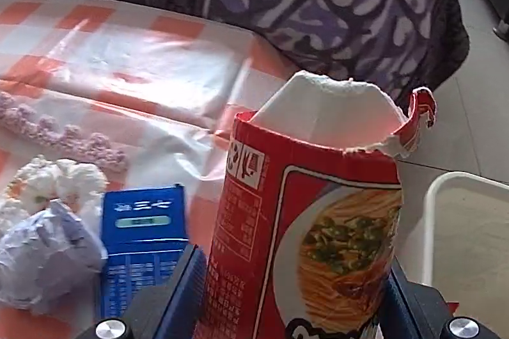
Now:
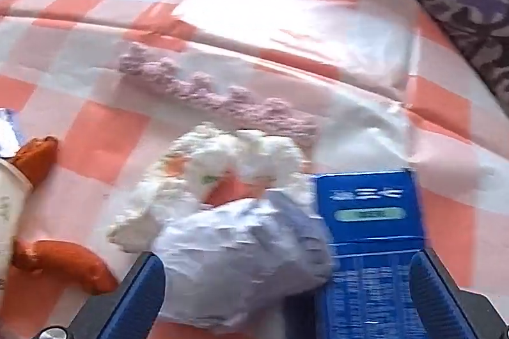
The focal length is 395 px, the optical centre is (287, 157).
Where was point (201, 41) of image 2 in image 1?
[53, 89]
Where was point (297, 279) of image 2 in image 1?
[71, 268]
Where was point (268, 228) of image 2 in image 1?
[46, 228]
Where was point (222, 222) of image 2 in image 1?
[26, 226]
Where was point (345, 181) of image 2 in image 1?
[126, 196]
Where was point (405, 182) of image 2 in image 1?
[176, 195]
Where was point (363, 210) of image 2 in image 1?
[137, 218]
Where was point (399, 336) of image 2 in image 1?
hidden
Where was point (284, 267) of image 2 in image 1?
[56, 256]
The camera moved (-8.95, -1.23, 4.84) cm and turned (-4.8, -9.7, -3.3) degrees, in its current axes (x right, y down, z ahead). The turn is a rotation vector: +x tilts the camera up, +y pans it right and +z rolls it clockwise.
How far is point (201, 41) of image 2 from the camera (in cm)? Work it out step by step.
Same point in image 1: (53, 89)
Lens distortion: too large to triangulate
Depth by eye ≈ 28.7 cm
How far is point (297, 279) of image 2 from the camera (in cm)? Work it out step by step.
Same point in image 1: (71, 268)
Lens distortion: too large to triangulate
Depth by eye ≈ 15.5 cm
